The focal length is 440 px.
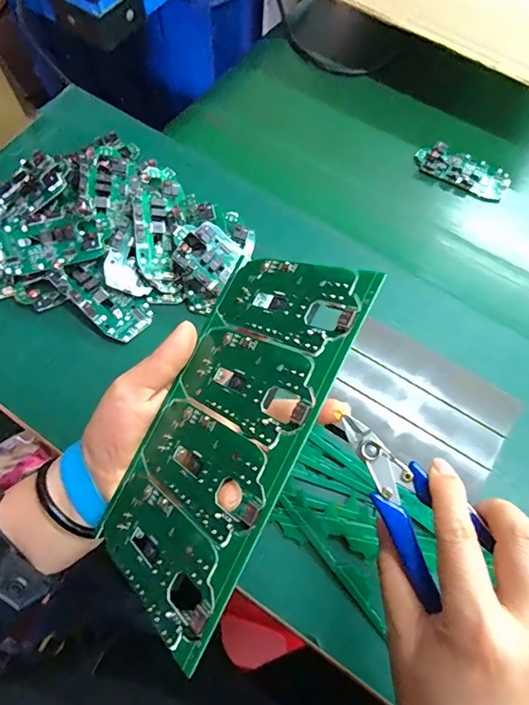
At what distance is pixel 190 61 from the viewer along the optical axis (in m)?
0.78

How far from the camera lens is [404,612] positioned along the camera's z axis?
0.22m

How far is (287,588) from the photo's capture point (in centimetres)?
31.2

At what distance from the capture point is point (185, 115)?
51.5 centimetres

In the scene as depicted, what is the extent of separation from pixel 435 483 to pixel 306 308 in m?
0.11

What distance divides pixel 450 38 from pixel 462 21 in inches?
0.76

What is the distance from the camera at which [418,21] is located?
0.45m

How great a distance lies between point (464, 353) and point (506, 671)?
10.12 inches

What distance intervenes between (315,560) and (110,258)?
0.959ft

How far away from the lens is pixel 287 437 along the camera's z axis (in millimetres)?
197

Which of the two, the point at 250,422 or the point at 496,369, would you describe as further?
the point at 496,369

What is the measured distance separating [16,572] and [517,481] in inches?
13.70

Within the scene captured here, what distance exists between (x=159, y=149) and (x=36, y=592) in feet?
1.34

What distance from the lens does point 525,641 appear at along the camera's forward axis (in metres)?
0.18

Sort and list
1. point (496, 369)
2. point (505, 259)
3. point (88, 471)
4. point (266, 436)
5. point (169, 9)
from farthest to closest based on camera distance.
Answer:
1. point (169, 9)
2. point (505, 259)
3. point (496, 369)
4. point (88, 471)
5. point (266, 436)

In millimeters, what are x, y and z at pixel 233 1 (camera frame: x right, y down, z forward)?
(-51, -574, 714)

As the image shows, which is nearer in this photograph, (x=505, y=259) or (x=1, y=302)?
(x=1, y=302)

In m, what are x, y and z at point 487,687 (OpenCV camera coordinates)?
(0.089, 0.134, 0.175)

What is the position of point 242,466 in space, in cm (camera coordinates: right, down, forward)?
(-1.0, 5.4, 20.6)

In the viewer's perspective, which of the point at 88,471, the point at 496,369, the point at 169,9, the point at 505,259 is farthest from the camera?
the point at 169,9

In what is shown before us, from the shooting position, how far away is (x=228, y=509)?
0.21 metres

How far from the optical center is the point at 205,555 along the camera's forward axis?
7.83 inches
